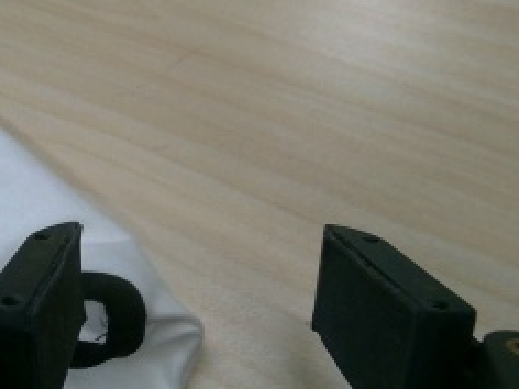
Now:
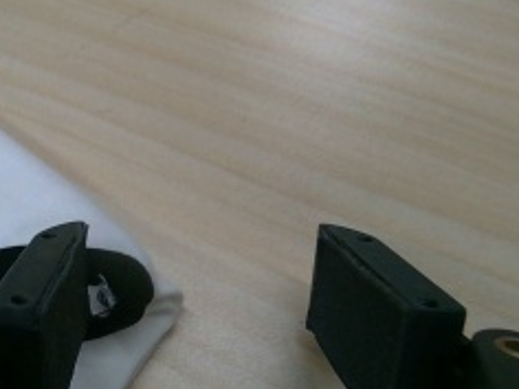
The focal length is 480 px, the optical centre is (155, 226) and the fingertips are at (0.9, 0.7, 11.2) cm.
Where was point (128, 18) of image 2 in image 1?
[180, 58]
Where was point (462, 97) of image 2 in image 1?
[495, 135]
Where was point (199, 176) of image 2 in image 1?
[245, 212]
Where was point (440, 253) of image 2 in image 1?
[474, 286]
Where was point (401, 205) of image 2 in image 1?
[435, 239]
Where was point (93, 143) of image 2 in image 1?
[148, 178]
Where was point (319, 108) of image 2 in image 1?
[359, 147]
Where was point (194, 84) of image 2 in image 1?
[242, 122]
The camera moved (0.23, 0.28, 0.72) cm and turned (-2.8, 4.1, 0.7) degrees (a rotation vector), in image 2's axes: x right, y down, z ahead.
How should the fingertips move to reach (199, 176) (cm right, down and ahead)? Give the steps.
In image 1: (245, 212)
Lens distortion: small
Corrected for the turn = (245, 212) rotated by (2.8, -4.1, -0.7) degrees = (210, 188)
Disparity in y = 188 − 176 = 12 px
Pixels from centre = 188 − 226 = -38 px
Depth = (focal length × move down − pixels from centre × move ahead) ÷ disparity = (480 × 0.28 − (-38) × 0.72) ÷ 12 = (134.4 − (-27.36)) ÷ 12 = 161.76 ÷ 12 = 13.5 cm
Right of the camera = (x − centre x) × depth ÷ focal length = (199 − 155) × 13.5 ÷ 480 = 1.2 cm
Down from the camera = (y − centre y) × depth ÷ focal length = (176 − 226) × 13.5 ÷ 480 = -1.4 cm
Offset = (right, down, depth) − fingertips = (1.2, -1.4, 13.5) − (0.9, 0.7, 11.2) = (0.3, -2.1, 2.3) cm
Would closing now pinch that exact spot? no
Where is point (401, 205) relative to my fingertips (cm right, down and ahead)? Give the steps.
In image 1: (435, 239)
Lens distortion: small, but there's too little parallax to triangulate reliably
Depth ≈ 12.7 cm
Right of the camera = (x − centre x) × depth ÷ focal length = (401 − 155) × 12.7 ÷ 480 = 6.5 cm
Down from the camera = (y − centre y) × depth ÷ focal length = (205 − 226) × 12.7 ÷ 480 = -0.6 cm
Offset = (right, down, depth) − fingertips = (6.5, -0.6, 12.7) − (0.9, 0.7, 11.2) = (5.6, -1.3, 1.5) cm
Would closing now pinch that exact spot? no
